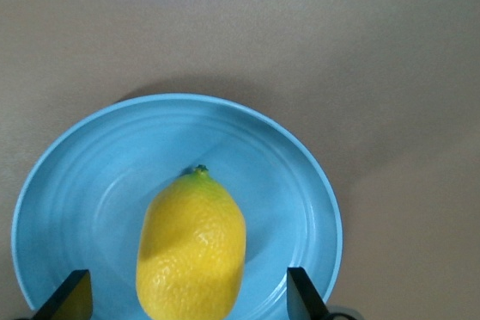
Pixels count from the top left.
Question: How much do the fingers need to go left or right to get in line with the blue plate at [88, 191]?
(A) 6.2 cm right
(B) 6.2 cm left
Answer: (B) 6.2 cm left

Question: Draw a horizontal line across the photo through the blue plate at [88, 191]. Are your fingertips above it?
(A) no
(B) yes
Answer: (A) no

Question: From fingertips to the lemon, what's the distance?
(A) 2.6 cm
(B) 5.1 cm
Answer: (A) 2.6 cm

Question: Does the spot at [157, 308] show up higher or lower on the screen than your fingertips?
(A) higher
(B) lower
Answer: (B) lower

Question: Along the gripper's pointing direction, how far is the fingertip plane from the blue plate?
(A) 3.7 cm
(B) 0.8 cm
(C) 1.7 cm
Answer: (A) 3.7 cm

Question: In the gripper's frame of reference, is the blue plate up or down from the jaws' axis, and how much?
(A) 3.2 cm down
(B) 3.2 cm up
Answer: (B) 3.2 cm up

